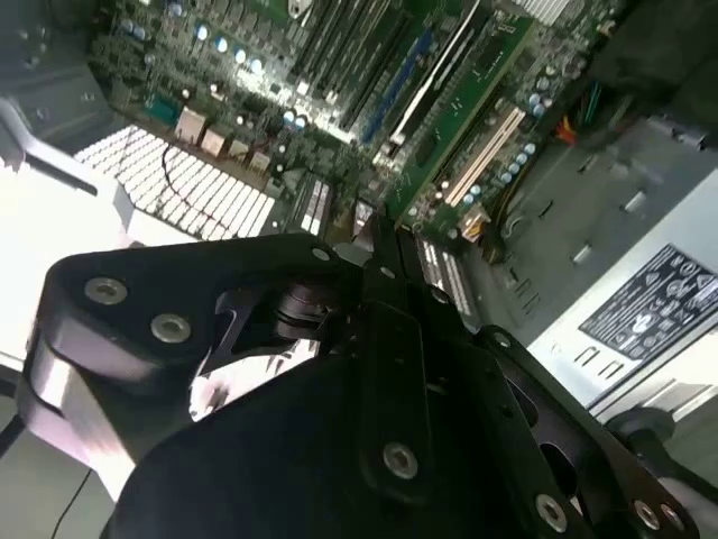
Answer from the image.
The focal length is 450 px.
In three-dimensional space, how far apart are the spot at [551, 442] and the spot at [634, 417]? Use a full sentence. The estimated distance from the spot at [634, 417] to the spot at [551, 442] is 51.4cm.
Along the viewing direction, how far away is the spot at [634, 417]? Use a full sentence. The distance between the camera and the spot at [634, 417] comes out to 51.4cm.
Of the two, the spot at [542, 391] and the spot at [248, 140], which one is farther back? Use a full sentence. Of the spot at [542, 391] and the spot at [248, 140], the more remote from the camera is the spot at [248, 140].
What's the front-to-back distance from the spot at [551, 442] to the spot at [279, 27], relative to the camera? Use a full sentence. From the camera, the spot at [279, 27] is more distant than the spot at [551, 442] by 20.2cm.
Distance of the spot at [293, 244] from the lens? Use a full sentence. The spot at [293, 244] is at a depth of 11.5cm.
